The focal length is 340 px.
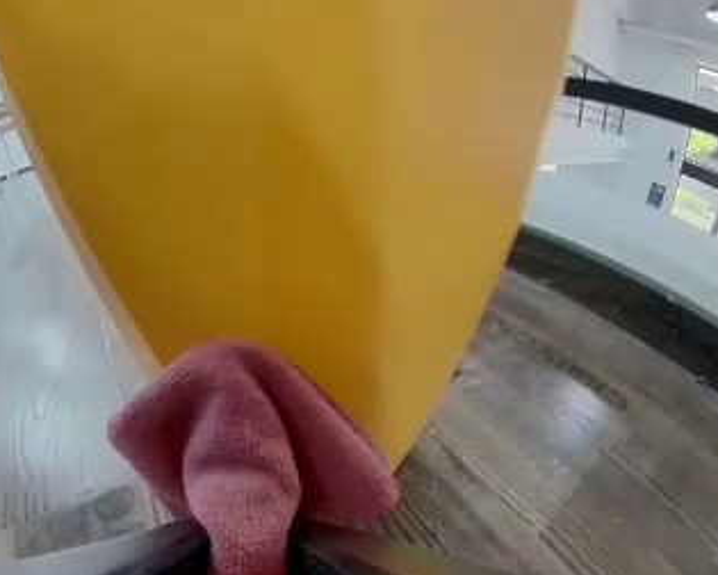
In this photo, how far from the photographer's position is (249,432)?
0.085 m

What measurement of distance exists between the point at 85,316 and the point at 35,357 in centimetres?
9.0

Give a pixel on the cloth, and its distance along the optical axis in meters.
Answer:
[247, 448], 0.083 meters

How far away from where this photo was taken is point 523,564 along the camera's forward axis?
163 millimetres

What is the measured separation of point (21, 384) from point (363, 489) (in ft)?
1.236

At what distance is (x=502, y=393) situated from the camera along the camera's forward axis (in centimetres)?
28.0

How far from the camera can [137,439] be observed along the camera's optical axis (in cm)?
7.9

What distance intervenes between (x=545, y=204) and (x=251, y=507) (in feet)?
1.603

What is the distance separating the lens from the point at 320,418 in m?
0.098

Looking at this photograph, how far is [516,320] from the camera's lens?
1.231ft

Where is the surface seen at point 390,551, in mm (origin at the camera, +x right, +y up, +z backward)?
(12, -63, -71)

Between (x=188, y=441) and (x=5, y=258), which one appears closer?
(x=188, y=441)

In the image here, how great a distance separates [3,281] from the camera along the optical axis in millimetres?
453

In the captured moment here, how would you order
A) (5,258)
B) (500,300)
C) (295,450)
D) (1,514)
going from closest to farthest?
(295,450) → (1,514) → (500,300) → (5,258)

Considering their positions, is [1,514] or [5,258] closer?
[1,514]

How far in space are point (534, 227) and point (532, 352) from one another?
18.7cm

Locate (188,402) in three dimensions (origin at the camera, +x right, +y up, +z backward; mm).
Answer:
(-46, -31, -83)

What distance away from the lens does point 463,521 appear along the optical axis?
184mm
